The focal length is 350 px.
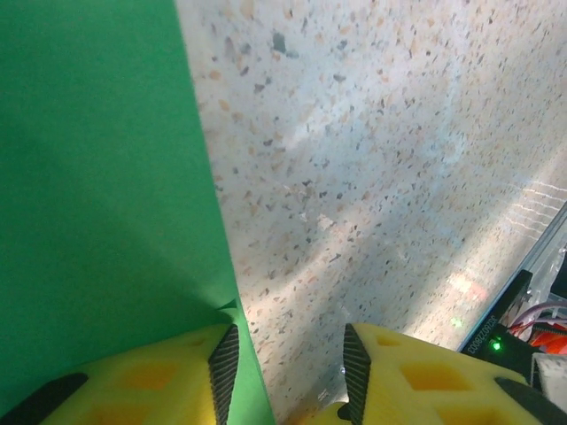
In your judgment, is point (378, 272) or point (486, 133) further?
point (486, 133)

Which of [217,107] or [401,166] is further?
[401,166]

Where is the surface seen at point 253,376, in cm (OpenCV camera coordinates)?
(-0.9, 5.1, 10.6)

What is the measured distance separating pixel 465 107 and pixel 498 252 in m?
0.178

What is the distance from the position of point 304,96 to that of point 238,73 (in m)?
0.019

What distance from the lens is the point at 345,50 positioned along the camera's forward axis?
0.270 feet

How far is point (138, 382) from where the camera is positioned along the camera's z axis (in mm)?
63

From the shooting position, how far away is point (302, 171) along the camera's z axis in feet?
0.289

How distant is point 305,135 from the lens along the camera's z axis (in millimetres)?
84

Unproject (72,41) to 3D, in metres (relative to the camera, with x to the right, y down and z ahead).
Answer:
(-0.029, -0.024, 0.048)

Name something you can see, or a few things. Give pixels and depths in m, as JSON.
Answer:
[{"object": "green paper", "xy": [97, 177], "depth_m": 0.056}]

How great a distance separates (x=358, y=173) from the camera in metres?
0.104

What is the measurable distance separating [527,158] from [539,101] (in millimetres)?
42

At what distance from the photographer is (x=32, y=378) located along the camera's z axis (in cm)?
6.0

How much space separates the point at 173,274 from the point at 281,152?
0.036 meters

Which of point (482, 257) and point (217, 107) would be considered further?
point (482, 257)

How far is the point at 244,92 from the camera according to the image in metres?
0.069

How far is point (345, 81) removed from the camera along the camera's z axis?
0.086m
